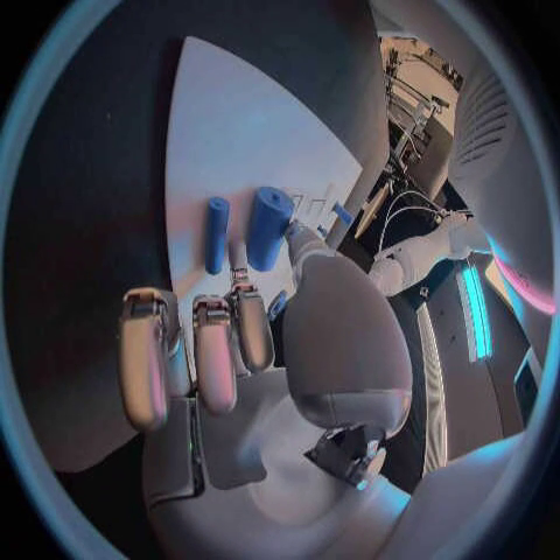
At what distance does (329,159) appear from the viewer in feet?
0.580

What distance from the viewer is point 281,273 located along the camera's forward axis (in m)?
0.301

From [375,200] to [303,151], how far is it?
1744 millimetres

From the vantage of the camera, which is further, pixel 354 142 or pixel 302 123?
pixel 354 142

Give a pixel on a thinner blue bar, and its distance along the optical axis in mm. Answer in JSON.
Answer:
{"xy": [217, 233], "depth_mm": 101}

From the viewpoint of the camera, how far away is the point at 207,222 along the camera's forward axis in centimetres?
10.6

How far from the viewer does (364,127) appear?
19.3 cm

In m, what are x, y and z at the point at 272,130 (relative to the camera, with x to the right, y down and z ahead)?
(-0.002, -0.089, 0.097)

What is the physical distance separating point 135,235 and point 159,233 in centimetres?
1.6

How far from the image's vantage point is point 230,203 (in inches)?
4.45

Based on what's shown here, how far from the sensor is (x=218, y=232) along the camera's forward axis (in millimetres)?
101

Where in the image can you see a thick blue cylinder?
(270, 228)

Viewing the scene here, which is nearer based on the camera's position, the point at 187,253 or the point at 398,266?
the point at 187,253

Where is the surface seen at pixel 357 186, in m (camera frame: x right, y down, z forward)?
(0.219, -0.199, 0.358)

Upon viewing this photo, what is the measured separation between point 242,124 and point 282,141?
0.143 feet

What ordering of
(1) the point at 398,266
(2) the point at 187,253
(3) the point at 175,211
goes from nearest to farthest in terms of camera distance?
(3) the point at 175,211 < (2) the point at 187,253 < (1) the point at 398,266

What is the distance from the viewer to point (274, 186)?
13.7cm

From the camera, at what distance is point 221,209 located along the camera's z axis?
9.2 centimetres

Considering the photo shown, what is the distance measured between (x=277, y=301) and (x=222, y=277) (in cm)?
22.8
